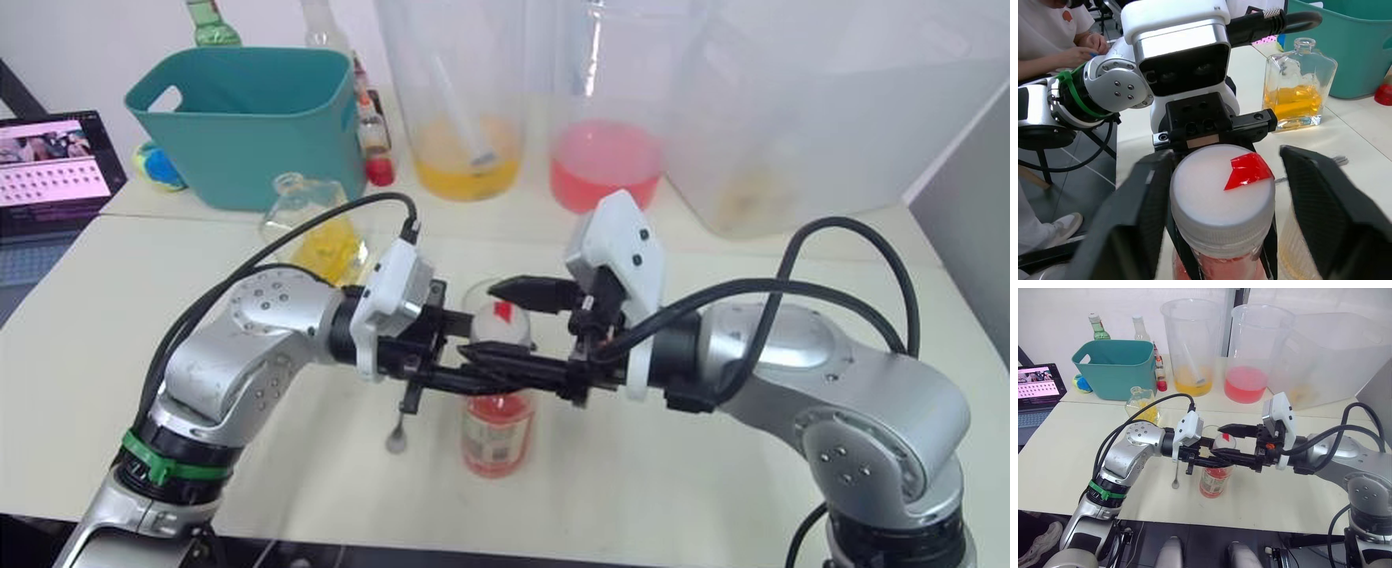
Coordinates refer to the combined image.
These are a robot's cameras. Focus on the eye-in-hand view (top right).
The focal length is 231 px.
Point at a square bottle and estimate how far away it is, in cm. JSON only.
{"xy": [1299, 84], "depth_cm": 35.6}
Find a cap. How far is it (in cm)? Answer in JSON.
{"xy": [1222, 190], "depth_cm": 8.7}
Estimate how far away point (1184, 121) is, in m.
0.130
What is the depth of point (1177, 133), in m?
0.127
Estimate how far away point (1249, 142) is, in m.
0.139
